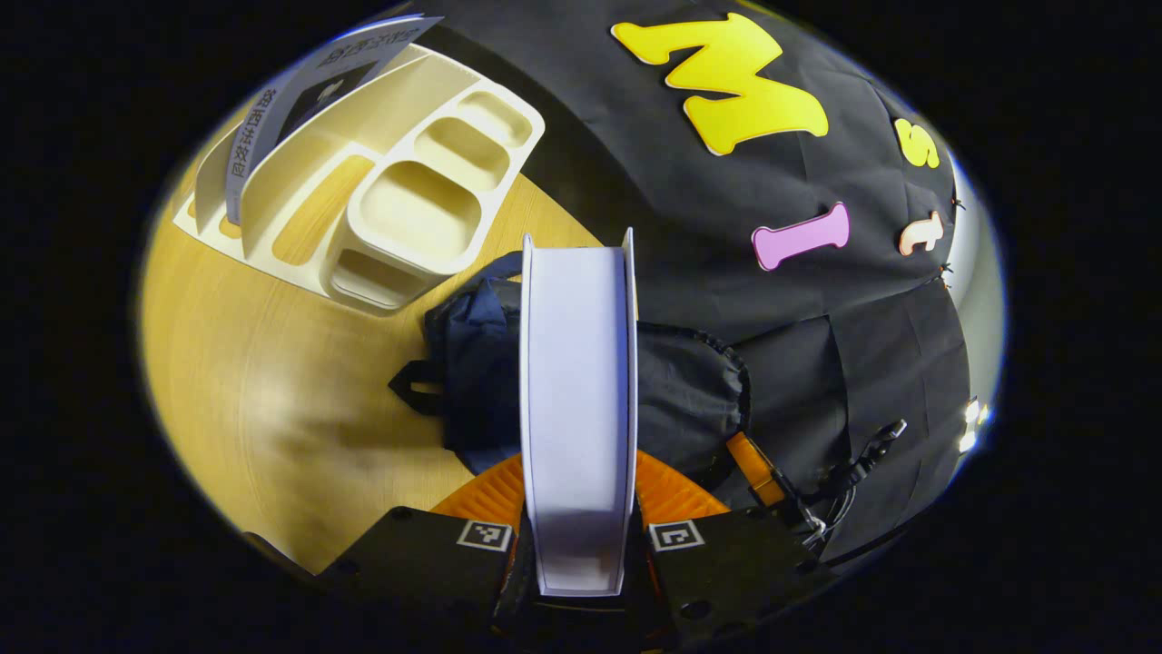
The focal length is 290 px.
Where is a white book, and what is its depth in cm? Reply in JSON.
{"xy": [578, 301], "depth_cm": 10.2}
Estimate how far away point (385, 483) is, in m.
0.19
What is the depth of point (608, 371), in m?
0.10
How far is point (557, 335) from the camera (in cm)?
10.0
